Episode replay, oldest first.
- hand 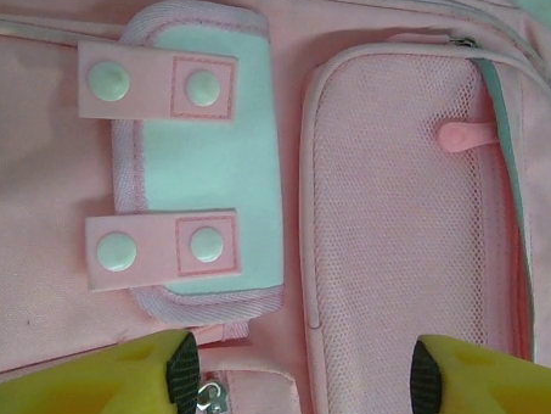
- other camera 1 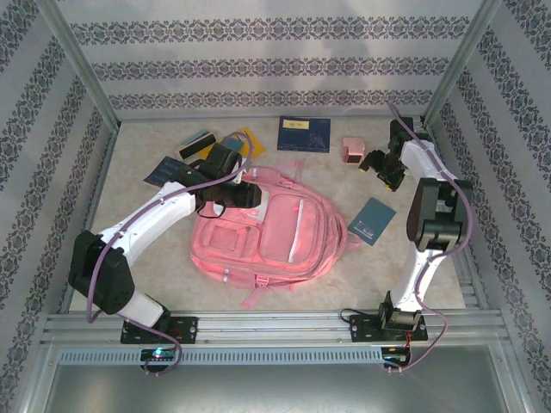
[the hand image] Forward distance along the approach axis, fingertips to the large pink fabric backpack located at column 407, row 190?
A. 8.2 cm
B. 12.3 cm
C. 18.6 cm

B

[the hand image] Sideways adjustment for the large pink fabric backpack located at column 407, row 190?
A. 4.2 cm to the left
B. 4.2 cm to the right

B

